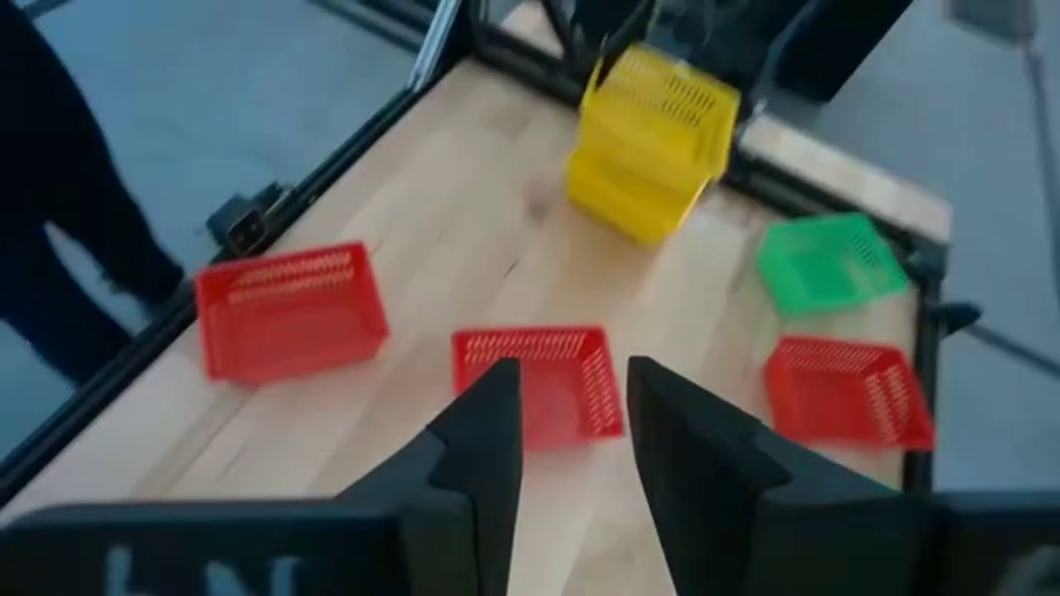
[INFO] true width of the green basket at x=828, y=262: 16.4 centimeters
